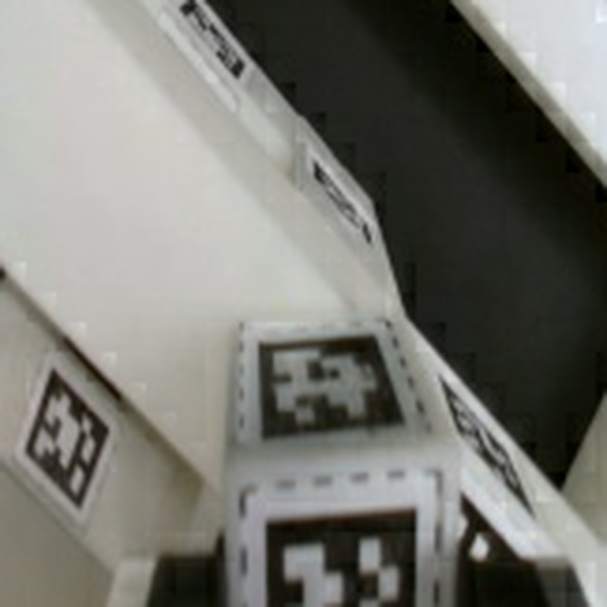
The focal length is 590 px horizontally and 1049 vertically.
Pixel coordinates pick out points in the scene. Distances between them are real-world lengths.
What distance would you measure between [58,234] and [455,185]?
13.4cm

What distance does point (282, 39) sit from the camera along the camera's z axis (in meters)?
0.194

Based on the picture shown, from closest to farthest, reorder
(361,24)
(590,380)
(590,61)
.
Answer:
1. (590,61)
2. (361,24)
3. (590,380)

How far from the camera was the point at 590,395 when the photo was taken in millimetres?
214

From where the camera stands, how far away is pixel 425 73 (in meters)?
0.195

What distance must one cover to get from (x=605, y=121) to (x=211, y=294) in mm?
121

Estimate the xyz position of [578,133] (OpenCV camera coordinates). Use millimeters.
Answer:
(79, -27, 170)

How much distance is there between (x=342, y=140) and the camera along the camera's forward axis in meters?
0.199

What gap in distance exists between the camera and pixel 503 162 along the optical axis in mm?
200

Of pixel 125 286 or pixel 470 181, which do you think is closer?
pixel 125 286

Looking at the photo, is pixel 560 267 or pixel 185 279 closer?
pixel 185 279

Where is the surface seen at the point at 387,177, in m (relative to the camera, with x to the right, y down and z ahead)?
(0.029, -0.024, 0.201)

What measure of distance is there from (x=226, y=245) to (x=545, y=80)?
10.4cm

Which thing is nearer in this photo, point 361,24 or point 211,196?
point 211,196

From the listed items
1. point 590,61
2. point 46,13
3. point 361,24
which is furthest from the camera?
point 361,24

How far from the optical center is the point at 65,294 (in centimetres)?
11.1

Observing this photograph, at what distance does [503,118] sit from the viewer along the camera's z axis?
0.648 feet

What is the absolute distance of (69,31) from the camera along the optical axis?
0.105 m

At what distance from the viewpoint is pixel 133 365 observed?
113mm

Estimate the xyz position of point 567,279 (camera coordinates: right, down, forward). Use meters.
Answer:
(0.092, -0.005, 0.207)

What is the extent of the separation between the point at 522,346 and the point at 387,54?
7.6 centimetres

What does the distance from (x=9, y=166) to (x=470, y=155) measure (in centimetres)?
14.4
